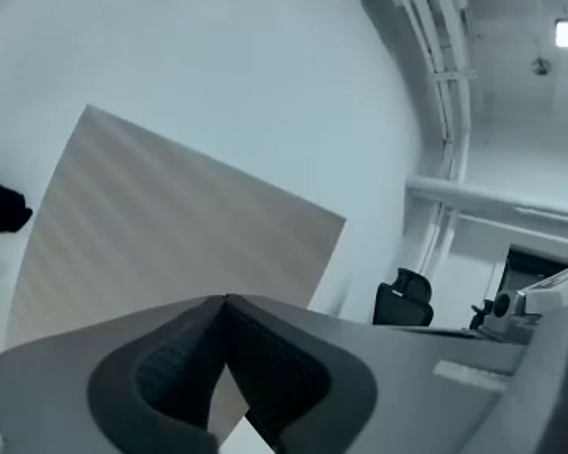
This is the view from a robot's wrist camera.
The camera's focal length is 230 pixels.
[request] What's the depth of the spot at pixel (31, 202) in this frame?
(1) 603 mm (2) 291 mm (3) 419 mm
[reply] 3
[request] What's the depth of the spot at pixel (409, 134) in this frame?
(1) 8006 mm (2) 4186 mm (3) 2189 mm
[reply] 3
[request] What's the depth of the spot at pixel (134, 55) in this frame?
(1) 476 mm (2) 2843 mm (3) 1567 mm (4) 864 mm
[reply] 1
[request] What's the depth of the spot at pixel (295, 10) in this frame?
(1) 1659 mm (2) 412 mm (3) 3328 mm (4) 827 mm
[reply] 4
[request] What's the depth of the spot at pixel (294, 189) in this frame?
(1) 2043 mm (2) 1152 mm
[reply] 2
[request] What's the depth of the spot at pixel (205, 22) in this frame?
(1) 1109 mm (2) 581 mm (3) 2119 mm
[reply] 2
